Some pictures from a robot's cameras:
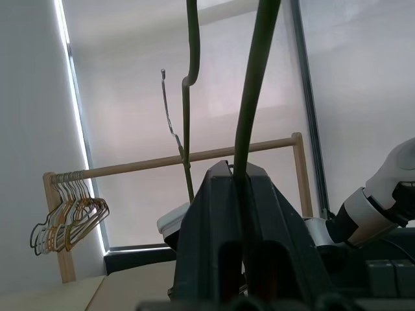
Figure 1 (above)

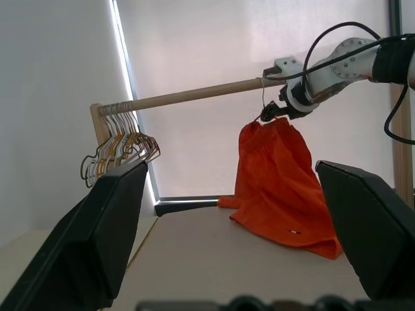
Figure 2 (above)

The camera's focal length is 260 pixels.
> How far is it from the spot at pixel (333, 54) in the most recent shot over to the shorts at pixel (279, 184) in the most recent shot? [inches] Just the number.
10.5
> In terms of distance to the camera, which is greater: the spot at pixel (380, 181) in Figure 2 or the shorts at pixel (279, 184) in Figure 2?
shorts at pixel (279, 184) in Figure 2
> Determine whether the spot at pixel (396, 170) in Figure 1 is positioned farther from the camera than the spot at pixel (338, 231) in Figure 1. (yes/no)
no
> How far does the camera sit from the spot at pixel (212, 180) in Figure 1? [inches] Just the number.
2.9
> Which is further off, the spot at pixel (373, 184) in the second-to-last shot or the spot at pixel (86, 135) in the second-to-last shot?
spot at pixel (86, 135) in the second-to-last shot
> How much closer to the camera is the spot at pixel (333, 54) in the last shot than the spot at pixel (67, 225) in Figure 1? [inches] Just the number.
11.1
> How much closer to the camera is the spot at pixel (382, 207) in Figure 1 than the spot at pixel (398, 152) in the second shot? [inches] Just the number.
11.9
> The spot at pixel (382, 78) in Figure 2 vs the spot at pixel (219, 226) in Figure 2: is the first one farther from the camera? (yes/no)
no
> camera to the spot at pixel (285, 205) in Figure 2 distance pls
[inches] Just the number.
21.2
